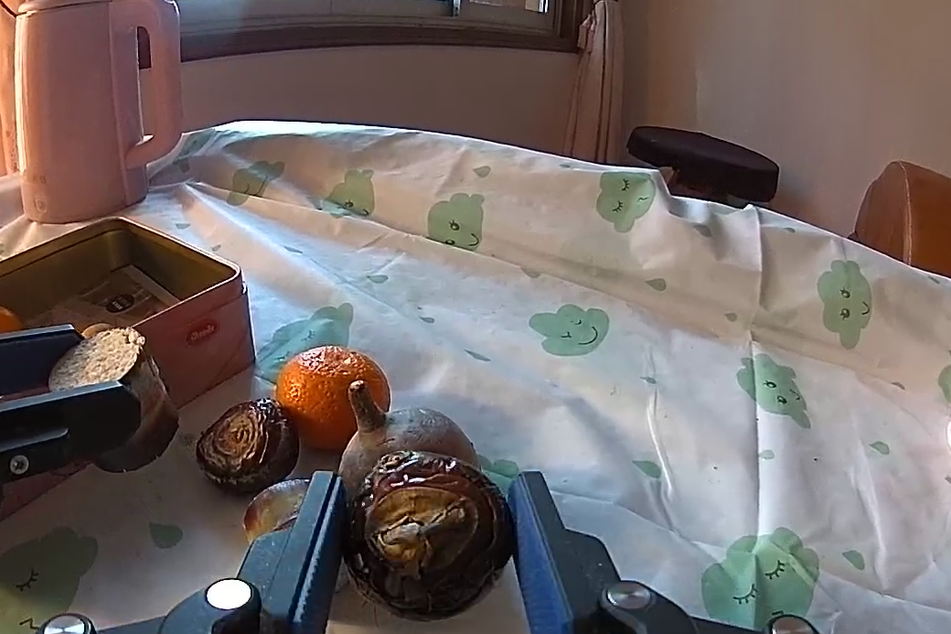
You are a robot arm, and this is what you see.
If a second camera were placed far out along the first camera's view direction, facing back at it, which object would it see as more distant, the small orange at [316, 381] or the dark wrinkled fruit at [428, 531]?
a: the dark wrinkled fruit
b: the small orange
a

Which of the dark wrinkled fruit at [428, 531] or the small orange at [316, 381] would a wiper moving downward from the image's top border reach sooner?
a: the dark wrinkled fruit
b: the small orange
b

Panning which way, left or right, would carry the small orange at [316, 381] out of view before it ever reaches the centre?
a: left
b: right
b

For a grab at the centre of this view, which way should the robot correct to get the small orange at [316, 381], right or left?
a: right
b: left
b

